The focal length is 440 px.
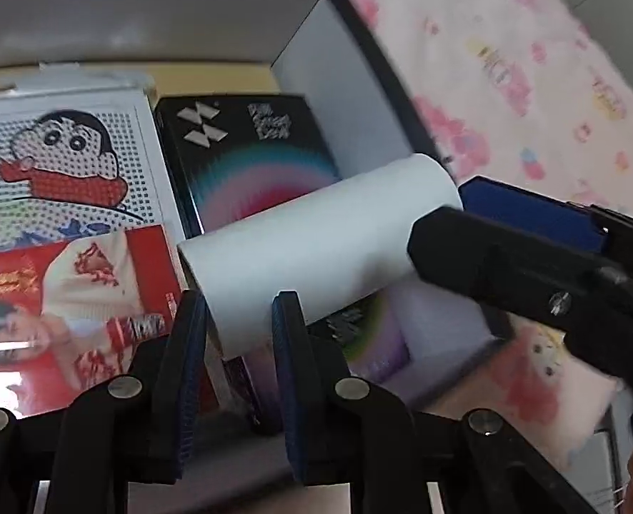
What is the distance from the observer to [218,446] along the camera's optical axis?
181 millimetres

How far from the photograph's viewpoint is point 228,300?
0.12 m

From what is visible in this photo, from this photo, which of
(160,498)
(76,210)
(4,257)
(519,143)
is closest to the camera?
(160,498)

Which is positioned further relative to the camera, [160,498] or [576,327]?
[160,498]

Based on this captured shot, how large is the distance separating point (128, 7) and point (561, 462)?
433 mm

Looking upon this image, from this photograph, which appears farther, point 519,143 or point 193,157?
point 519,143

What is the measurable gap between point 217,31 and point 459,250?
0.723 ft

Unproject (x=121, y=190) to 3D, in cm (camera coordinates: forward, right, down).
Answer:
(18.9, -9.0, -3.0)

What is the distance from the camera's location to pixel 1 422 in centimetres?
6.1

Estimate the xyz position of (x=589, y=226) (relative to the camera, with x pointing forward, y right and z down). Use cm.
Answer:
(13.6, 9.9, -0.7)

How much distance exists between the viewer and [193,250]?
0.419 ft

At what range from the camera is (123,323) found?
172 mm

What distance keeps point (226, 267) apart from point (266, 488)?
71 millimetres

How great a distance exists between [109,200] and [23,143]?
5.2cm

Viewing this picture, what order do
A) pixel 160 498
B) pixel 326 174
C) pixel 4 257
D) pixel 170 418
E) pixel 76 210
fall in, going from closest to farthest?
pixel 170 418 → pixel 160 498 → pixel 4 257 → pixel 76 210 → pixel 326 174

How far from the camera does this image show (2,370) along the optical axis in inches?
5.46

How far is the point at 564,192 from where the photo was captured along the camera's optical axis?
37.3 centimetres

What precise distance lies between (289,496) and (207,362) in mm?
101

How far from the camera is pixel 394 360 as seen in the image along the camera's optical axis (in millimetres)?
247

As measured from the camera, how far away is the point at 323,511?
22.4 centimetres

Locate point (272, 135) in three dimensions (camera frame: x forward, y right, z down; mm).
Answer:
(249, -25, -70)

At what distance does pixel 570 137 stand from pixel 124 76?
0.43 metres

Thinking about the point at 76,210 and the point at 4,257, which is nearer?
the point at 4,257
